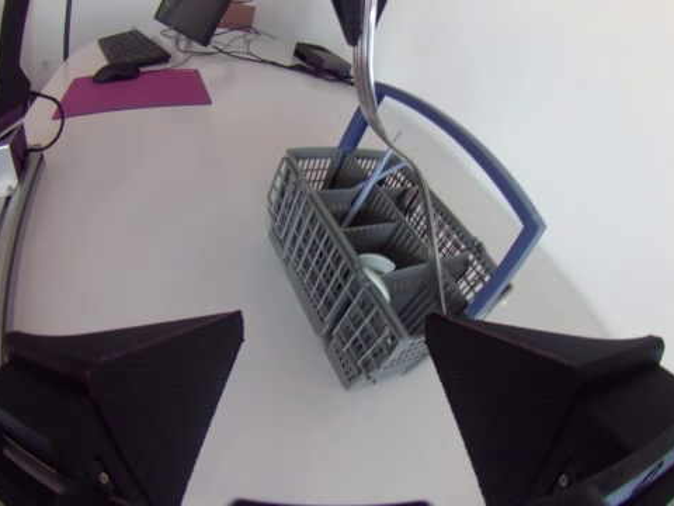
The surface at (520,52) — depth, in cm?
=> The surface at (520,52) sits about 53.9 centimeters away.
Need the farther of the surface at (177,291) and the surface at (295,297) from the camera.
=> Looks like the surface at (295,297).
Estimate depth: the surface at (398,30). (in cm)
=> That's 81.6 centimeters.
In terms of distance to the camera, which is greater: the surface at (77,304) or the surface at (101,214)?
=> The surface at (101,214) is further away.
